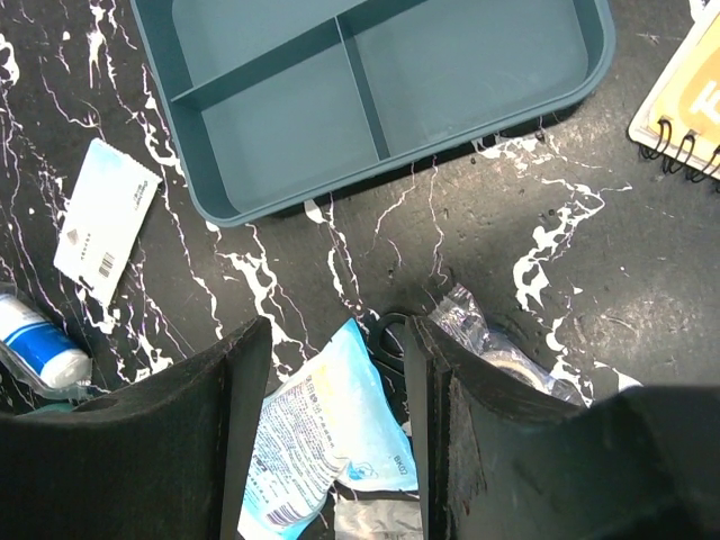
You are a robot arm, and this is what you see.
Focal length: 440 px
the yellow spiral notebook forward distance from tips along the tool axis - 3 inches
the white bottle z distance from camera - 12 inches
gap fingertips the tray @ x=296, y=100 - 6 inches
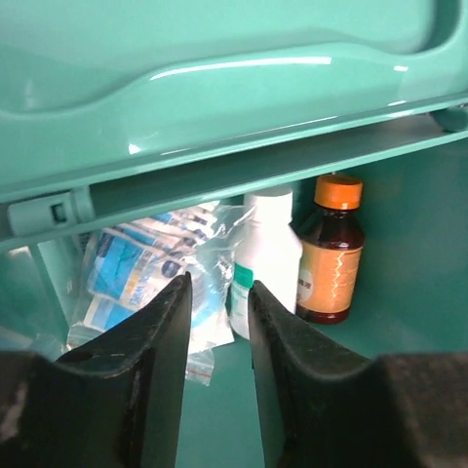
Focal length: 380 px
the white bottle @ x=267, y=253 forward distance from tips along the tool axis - 2 inches
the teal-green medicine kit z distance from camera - 4 inches
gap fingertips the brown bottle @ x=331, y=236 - 5 inches
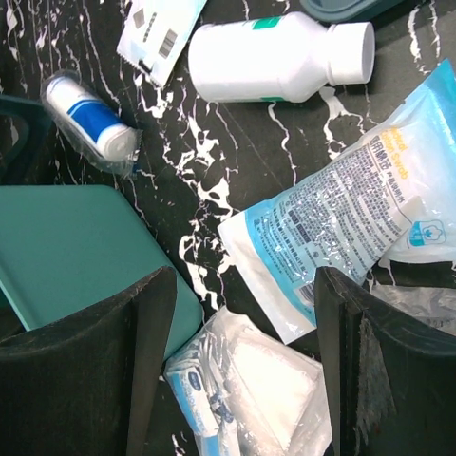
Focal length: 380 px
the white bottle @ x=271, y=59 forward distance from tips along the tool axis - 4 inches
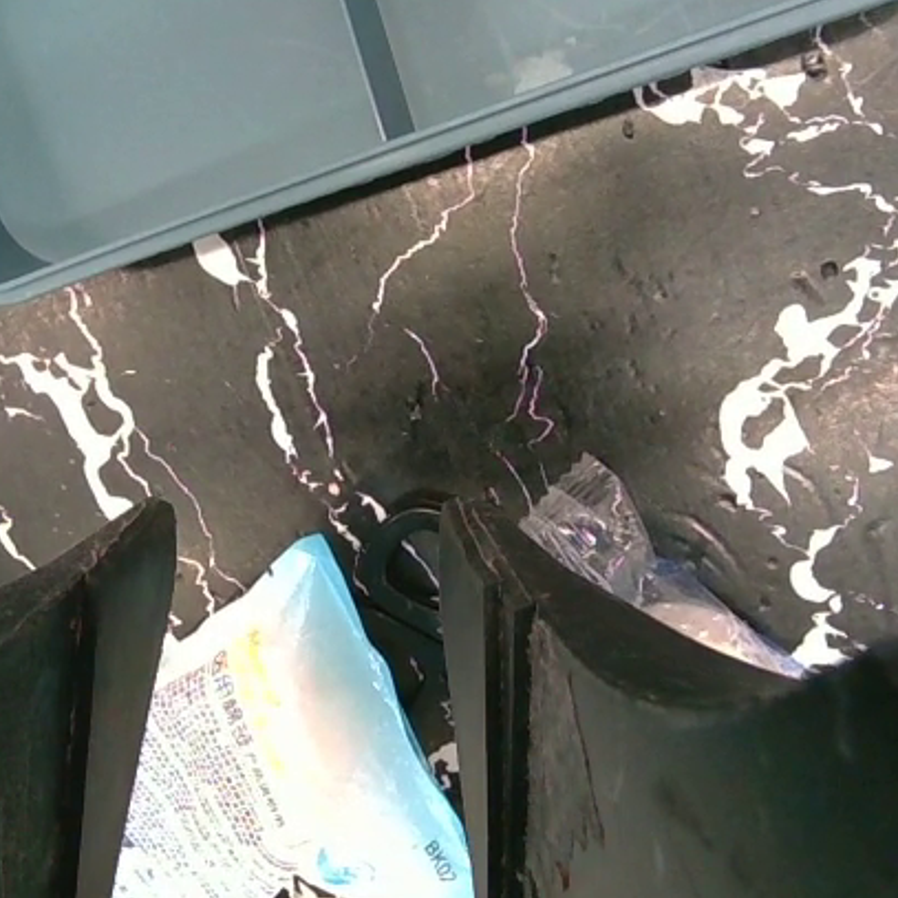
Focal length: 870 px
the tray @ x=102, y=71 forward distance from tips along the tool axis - 4 inches
